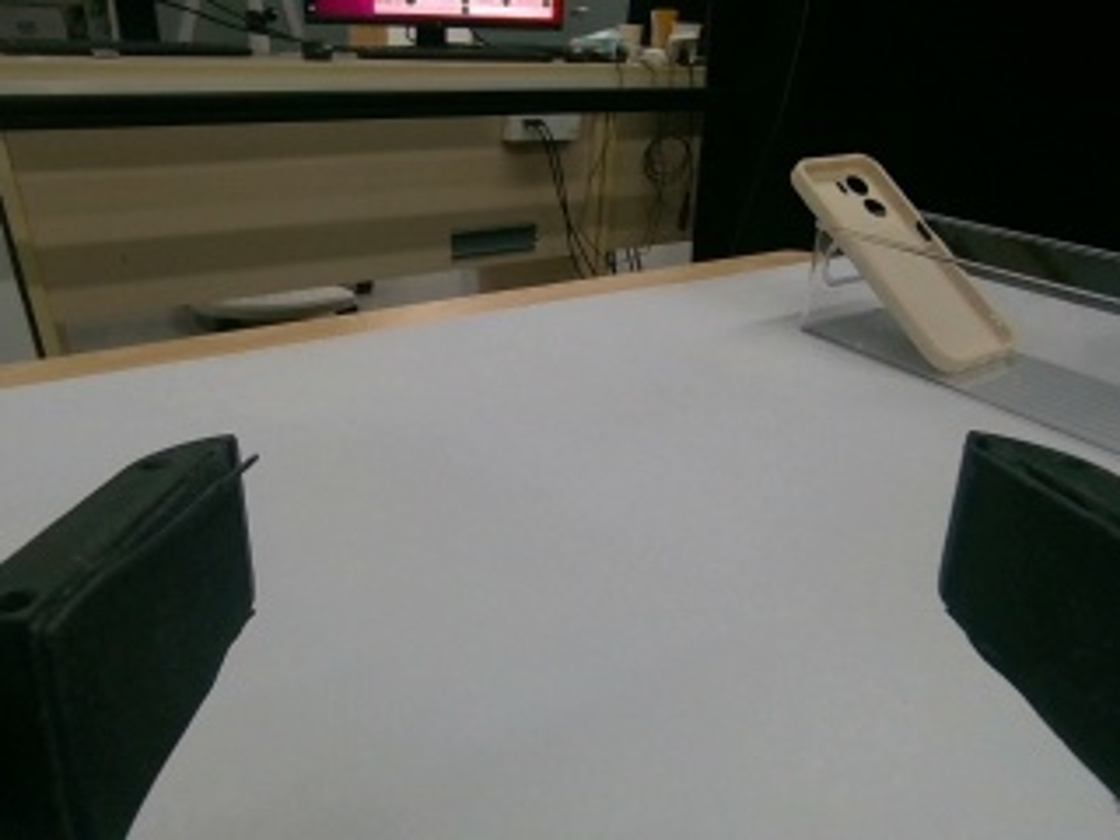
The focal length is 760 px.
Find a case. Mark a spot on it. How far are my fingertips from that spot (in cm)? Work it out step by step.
Where the fingertips would meet: at (577, 469), depth ≈ 11.4 cm
Case: at (904, 264), depth ≈ 47.7 cm
Forward = object depth - fingertip depth = 47.7 - 11.4 = 36.3 cm
Right of the fingertips ≈ 23.7 cm
Down from the fingertips ≈ -10.5 cm
Total distance = sqrt(forward^2 + right^2 + down^2) = sqrt(36.3^2 + 23.7^2 + (-10.5)^2) = 44.6 cm
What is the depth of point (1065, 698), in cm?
7.9
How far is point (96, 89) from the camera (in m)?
1.199
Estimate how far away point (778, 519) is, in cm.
31.0
